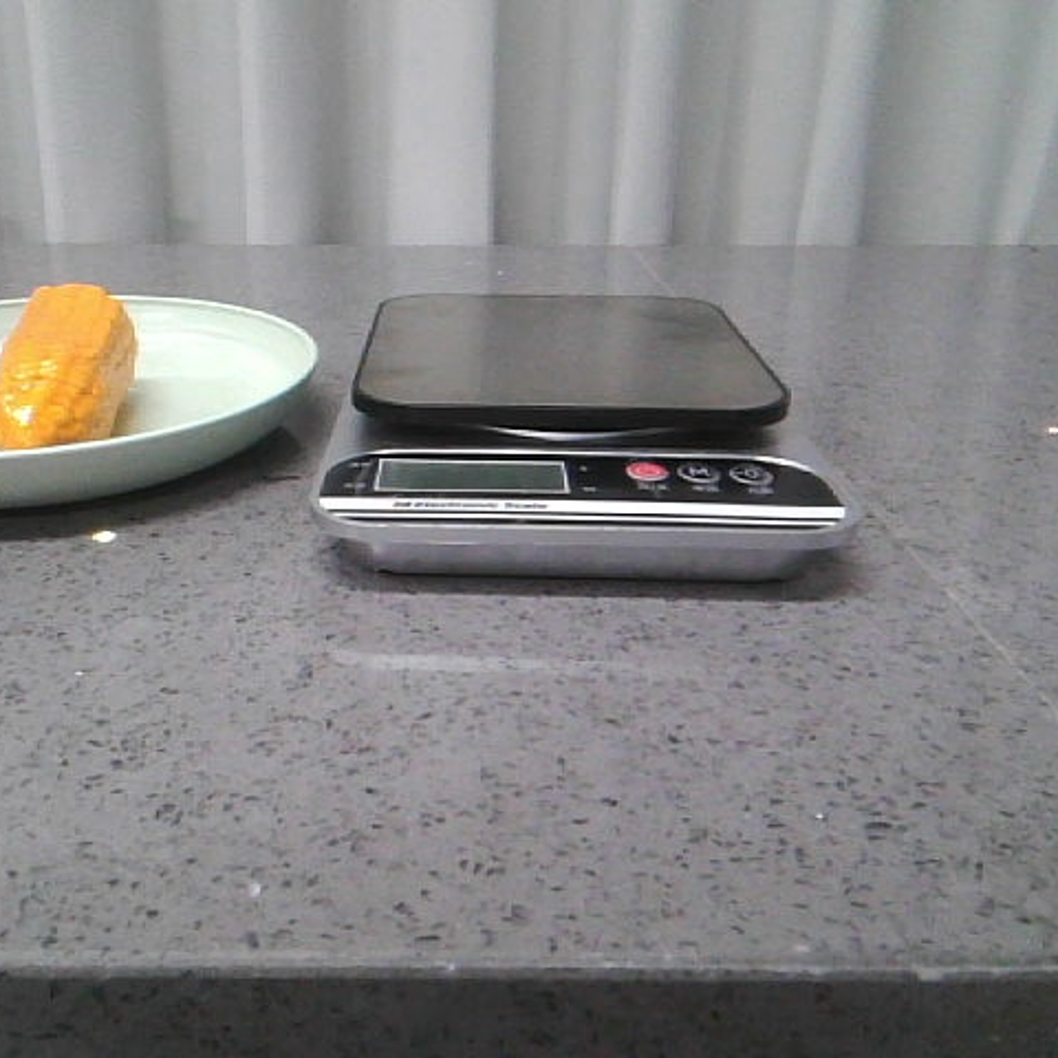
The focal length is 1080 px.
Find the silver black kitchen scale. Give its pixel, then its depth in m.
(569, 437), 0.331 m
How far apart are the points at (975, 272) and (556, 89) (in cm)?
33.0
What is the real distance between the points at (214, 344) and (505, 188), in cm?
41.9
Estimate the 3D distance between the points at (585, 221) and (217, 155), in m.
0.28
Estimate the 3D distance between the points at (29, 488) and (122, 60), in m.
0.54
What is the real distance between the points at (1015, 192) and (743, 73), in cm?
20.6
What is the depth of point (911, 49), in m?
0.79
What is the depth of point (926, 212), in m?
0.82
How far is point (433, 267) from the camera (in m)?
0.77
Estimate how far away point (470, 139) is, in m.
0.73
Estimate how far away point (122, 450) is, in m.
0.32
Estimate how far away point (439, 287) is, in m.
0.78
